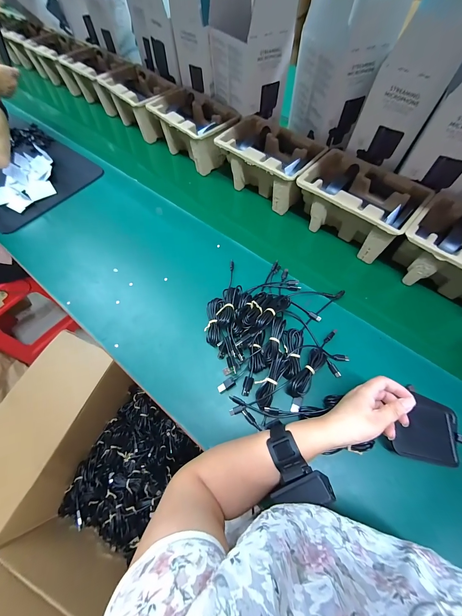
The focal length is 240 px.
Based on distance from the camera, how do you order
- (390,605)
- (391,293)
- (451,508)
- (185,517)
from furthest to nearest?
1. (391,293)
2. (451,508)
3. (185,517)
4. (390,605)

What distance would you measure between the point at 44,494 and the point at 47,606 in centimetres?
22.4

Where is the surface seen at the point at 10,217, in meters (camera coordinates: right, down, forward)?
(-0.544, -0.224, 0.596)

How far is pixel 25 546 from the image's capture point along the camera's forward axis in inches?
23.65

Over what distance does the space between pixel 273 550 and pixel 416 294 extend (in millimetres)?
522

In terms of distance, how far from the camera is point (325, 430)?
0.298m

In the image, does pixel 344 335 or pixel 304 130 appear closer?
pixel 344 335

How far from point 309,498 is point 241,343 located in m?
0.210

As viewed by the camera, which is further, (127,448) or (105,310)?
(127,448)

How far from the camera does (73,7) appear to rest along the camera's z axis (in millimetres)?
819

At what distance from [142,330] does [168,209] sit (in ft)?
1.050

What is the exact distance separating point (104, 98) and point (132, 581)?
3.627 ft

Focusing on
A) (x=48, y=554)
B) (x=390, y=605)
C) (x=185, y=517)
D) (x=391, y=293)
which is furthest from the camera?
(x=48, y=554)

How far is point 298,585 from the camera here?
17.6cm

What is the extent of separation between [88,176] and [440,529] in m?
1.010

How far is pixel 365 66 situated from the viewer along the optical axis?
1.583ft

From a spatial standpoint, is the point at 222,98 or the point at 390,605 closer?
the point at 390,605

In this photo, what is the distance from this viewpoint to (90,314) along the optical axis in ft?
1.572

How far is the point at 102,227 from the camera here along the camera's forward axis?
0.585 meters

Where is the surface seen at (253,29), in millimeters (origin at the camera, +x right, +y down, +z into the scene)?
(44, -557, 484)

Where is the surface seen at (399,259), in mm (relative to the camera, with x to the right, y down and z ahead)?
(350, -102, 502)

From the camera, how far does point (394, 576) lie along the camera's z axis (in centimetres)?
19.7

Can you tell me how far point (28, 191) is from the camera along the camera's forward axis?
2.025 feet
